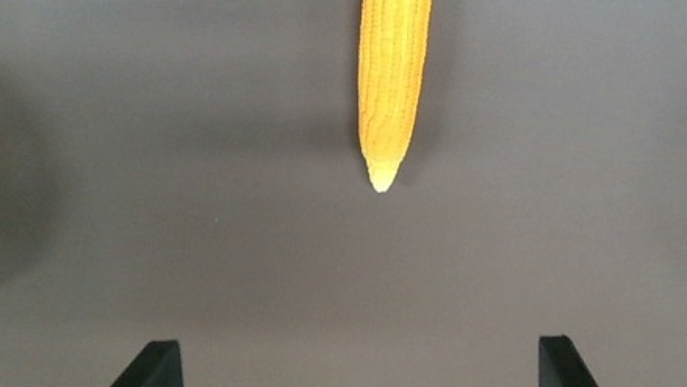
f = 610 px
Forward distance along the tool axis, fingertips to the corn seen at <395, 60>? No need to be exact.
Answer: I'd say 29 cm.
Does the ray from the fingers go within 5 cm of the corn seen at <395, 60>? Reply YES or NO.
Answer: NO.
